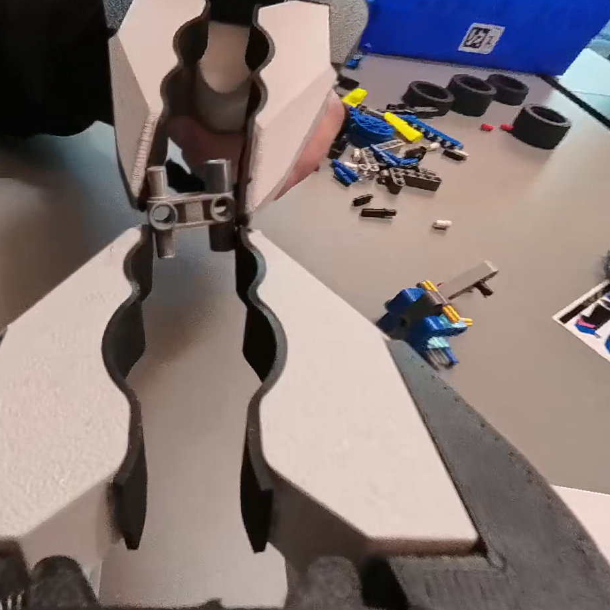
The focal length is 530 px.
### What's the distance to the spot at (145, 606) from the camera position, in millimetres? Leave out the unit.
165

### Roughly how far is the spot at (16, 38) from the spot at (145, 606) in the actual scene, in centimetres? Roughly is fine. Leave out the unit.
27

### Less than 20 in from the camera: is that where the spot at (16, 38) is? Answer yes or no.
Yes.

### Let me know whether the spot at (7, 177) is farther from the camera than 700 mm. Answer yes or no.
No.

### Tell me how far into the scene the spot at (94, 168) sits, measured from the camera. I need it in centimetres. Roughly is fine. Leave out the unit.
31

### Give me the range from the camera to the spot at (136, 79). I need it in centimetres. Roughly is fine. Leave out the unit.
14

